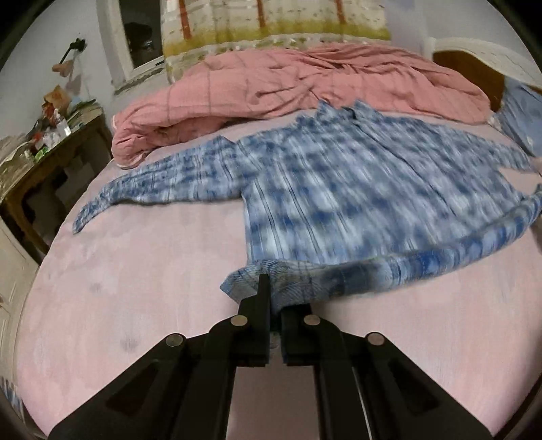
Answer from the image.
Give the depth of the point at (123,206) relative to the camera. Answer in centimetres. I'd say 33.1 centimetres.
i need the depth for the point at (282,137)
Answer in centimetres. The point at (282,137) sits about 38.9 centimetres away.
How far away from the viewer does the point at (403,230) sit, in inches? Roughly 7.5 inches from the viewpoint.
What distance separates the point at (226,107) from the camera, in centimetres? Close to 48.5 centimetres.
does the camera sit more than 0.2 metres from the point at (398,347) Nope.
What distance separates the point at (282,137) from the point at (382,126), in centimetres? Just about 27.0 centimetres.
